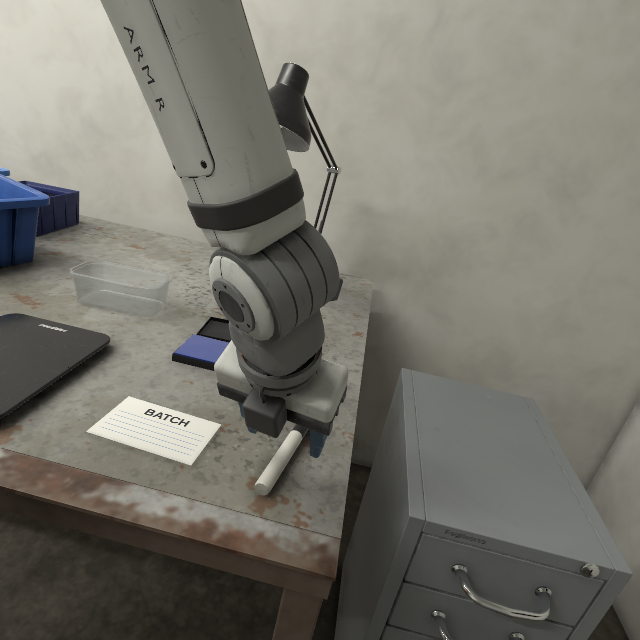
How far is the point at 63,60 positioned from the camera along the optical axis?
1164mm

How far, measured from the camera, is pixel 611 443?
1.340 m

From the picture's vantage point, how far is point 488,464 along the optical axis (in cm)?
66.6

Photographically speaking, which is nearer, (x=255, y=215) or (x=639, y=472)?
(x=255, y=215)

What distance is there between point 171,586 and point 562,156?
142.0 cm

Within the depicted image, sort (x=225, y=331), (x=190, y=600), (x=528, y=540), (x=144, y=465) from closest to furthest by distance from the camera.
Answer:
(x=144, y=465), (x=528, y=540), (x=225, y=331), (x=190, y=600)

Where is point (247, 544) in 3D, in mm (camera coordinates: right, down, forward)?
(-66, 203, 387)

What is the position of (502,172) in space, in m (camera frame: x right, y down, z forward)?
(0.471, -0.381, 1.102)

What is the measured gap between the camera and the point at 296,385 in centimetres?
34.3

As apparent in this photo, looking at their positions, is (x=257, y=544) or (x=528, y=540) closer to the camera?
(x=257, y=544)

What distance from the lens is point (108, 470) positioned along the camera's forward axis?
43.4 centimetres

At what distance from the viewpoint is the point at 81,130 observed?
1.227 meters

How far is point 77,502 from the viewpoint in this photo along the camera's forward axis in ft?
1.294

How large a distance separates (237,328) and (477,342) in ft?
3.648

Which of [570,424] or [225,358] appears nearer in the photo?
[225,358]

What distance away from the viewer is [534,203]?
3.668 ft

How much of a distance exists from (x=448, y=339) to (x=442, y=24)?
32.05 inches

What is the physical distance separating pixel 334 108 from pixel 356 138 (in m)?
0.093

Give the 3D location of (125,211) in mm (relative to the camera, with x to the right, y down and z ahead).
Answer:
(-591, -330, 1298)

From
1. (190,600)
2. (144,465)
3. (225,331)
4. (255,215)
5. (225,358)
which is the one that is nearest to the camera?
(255,215)

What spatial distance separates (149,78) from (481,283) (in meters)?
1.142

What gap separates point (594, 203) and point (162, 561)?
56.04 inches

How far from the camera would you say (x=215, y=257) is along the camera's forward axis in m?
0.267
